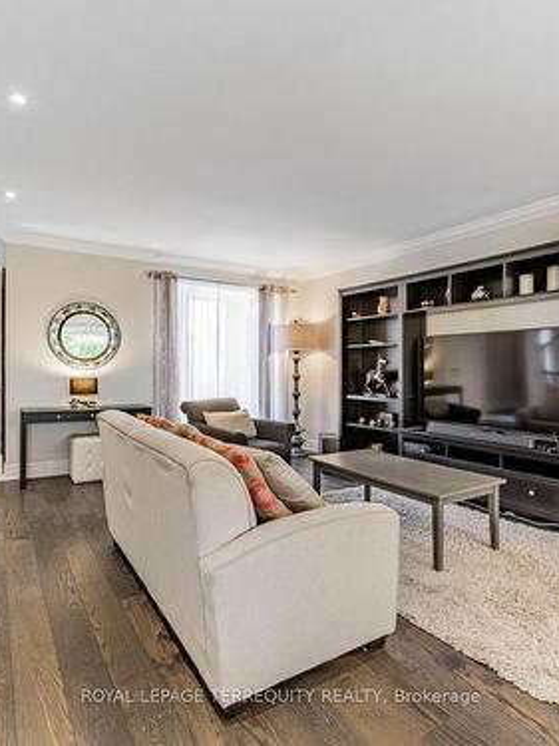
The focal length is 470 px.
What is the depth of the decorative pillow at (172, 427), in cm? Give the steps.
Opposite edges: (138, 414), (197, 435)
Real span ~ 31.8 cm
Span in the image = sqrt((197 - 138)**2 + (435 - 414)**2) = 63 px
Depth = focal length * real span / span in the image = 470 * 31.8 / 63 = 237.2 cm
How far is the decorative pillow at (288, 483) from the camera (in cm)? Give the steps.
Opposite edges: (242, 447), (324, 505)
Real span ~ 38.4 cm
Span in the image = sqrt((324 - 242)**2 + (505 - 447)**2) = 100 px
Depth = focal length * real span / span in the image = 470 * 38.4 / 100 = 180.5 cm
